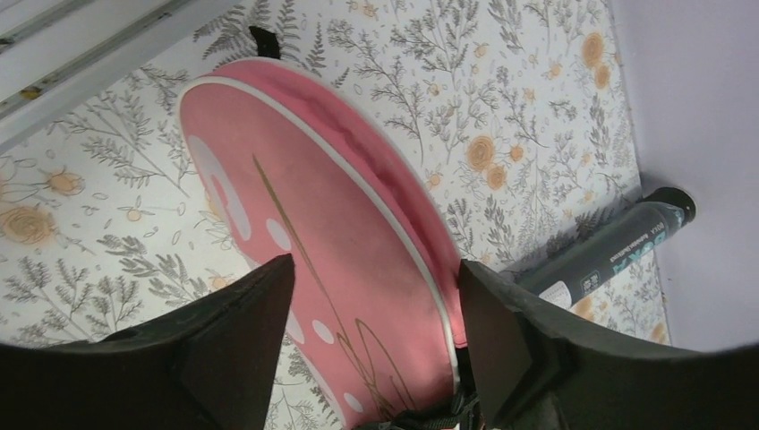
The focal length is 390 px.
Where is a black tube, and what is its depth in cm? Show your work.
Position in the image: (570, 277)
Opposite edges: (597, 230), (623, 270)
Apparent size = sqrt((623 - 597)^2 + (270 - 230)^2) = 48 px
True size: about 6.2 cm
Distance from the camera = focal length * true size / apparent size = 390 * 6.2 / 48 = 50.4 cm
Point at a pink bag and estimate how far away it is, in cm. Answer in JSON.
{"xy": [314, 187], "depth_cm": 14.2}
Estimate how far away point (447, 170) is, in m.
0.421
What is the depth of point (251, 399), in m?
0.103
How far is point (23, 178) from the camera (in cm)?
26.1
